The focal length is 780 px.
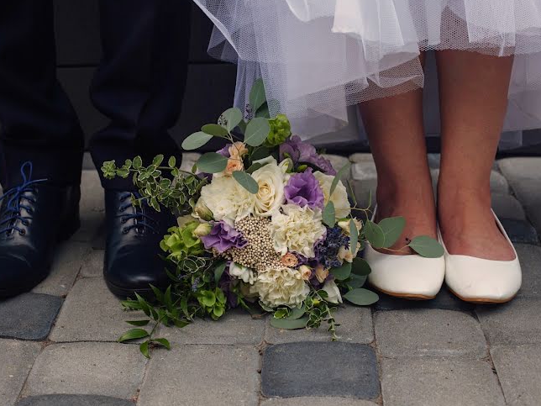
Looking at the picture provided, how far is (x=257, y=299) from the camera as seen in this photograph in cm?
138

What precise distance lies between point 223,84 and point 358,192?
532 mm

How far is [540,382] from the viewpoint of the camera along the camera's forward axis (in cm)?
115

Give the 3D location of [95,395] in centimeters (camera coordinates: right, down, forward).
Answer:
(-25, 28, 112)

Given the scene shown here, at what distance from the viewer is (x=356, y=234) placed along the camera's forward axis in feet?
4.23

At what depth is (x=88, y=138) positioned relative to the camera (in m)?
2.24

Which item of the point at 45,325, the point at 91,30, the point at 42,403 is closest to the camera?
the point at 42,403

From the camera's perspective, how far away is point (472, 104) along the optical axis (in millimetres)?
1370

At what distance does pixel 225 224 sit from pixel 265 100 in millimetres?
240

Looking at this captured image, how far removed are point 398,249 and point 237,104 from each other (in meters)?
0.40

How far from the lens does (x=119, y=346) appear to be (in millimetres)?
1244

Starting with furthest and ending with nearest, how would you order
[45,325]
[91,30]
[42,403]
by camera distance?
1. [91,30]
2. [45,325]
3. [42,403]

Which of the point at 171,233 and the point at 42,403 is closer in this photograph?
the point at 42,403

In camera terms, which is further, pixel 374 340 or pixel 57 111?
pixel 57 111

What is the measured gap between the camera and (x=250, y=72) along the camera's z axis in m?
1.41

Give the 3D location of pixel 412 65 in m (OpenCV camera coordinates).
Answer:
(0.23, -0.22, 1.27)

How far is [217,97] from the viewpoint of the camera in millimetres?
2180

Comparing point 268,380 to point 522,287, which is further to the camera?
point 522,287

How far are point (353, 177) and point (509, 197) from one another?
0.39m

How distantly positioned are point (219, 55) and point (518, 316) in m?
0.69

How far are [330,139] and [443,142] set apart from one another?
0.27m

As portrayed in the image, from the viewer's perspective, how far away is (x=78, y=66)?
215 cm

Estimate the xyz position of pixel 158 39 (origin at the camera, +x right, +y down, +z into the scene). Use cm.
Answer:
(-20, -30, 140)
